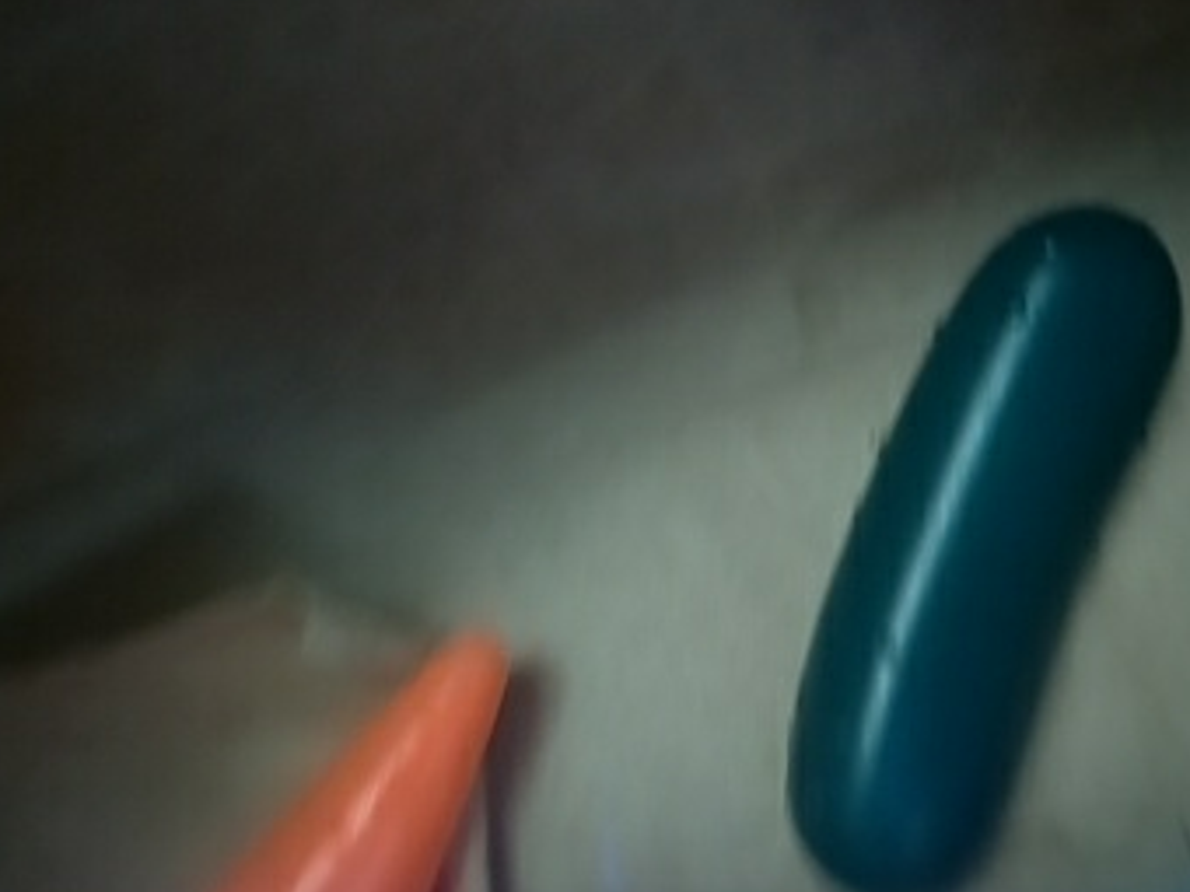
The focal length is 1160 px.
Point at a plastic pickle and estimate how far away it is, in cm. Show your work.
Position in the image: (985, 554)
Edges: (843, 888), (1102, 208)
Span in pixels = sqrt((1102 - 843)^2 + (888 - 208)^2) = 728 px
Real span ≈ 7.4 cm
Distance = focal length * real span / span in pixels = 1160 * 7.4 / 728 = 11.8 cm
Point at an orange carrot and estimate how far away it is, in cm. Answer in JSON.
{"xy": [362, 809], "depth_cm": 12.2}
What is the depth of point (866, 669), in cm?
11.4
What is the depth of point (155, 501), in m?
0.14
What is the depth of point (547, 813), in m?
0.13
